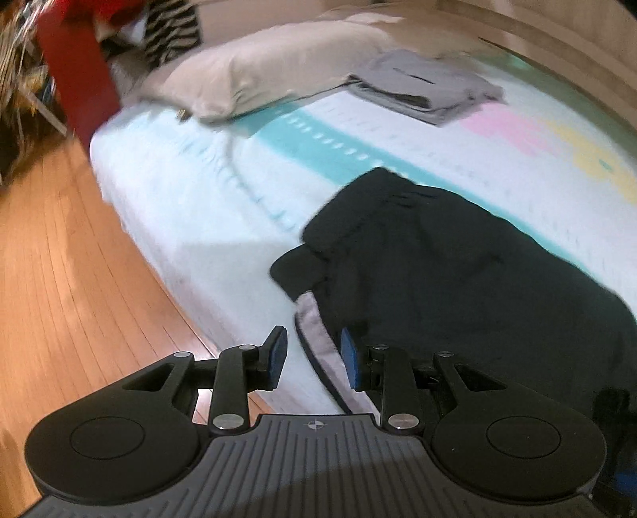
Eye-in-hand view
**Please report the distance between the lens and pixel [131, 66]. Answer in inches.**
16.5 in

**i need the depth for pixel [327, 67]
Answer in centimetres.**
40.4 cm

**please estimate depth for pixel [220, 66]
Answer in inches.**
12.1 in

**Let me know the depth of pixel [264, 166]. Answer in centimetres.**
29.5 cm

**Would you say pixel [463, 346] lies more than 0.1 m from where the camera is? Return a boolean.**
True

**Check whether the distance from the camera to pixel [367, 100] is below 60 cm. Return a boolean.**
True

